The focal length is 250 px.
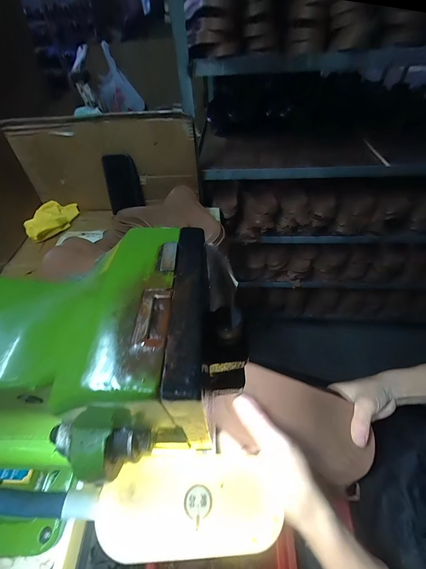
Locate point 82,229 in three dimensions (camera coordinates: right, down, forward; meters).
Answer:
(-0.382, -0.162, 0.738)

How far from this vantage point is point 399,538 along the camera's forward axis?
297 millimetres

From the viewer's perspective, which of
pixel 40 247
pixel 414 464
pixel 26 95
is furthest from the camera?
pixel 26 95

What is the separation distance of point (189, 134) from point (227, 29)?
0.214 metres

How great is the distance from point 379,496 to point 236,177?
71.2 centimetres

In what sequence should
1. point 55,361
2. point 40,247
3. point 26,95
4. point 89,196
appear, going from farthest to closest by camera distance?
point 26,95, point 89,196, point 40,247, point 55,361

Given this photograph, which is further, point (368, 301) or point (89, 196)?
point (368, 301)

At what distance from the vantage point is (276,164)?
33.66 inches

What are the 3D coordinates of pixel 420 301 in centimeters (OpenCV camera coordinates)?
(96.8, 8.0, 117.6)

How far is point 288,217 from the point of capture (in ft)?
2.640

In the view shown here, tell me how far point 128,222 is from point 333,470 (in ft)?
1.846

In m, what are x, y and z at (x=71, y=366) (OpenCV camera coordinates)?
(-0.056, 0.032, 0.099)

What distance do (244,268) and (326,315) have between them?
1.814 ft

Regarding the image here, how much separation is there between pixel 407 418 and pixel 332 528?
0.755 feet

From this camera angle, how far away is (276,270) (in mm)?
997

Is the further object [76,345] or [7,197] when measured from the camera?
[7,197]

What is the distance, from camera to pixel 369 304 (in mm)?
1193

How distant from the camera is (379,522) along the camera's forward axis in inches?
12.18

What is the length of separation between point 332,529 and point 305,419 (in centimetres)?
9.6

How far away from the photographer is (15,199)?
2.298 ft

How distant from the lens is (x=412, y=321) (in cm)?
123.1

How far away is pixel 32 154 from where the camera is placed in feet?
2.254

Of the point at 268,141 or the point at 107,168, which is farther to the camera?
the point at 268,141
